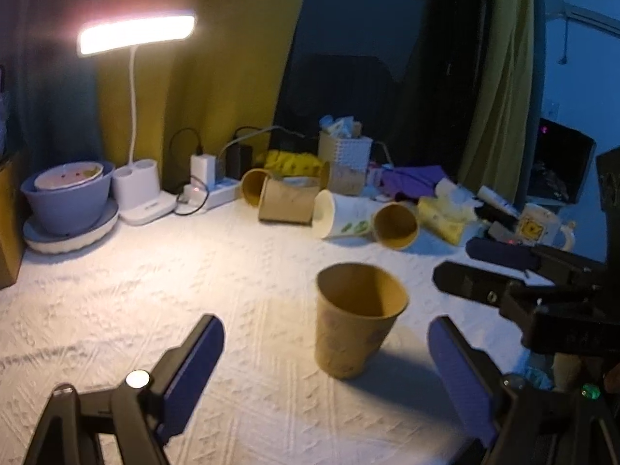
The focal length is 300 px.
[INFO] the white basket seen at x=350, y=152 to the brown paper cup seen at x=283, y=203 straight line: 27 cm.
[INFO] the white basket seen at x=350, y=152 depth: 64 cm.
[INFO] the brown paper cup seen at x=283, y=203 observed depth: 45 cm.
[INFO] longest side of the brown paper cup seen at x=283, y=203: 8 cm.
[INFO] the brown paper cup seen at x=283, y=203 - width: 6 cm.
